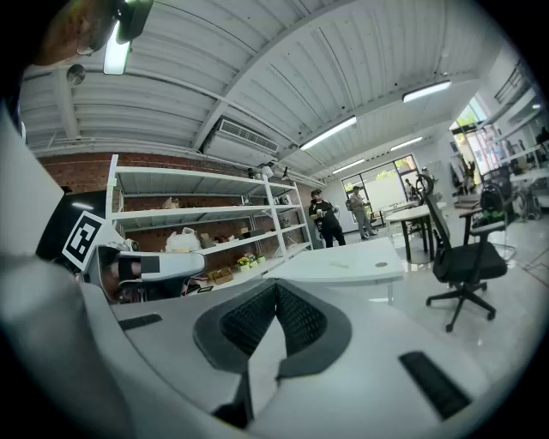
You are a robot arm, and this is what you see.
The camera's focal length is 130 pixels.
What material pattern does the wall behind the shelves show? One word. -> Brick
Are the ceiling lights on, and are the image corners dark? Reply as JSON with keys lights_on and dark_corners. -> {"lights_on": true, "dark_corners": true}
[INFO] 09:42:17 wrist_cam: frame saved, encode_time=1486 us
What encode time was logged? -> 1486 us
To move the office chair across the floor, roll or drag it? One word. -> Roll
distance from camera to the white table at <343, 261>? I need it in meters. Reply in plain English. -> Measured from the camera, the white table at <343, 261> is 0.71 m away.
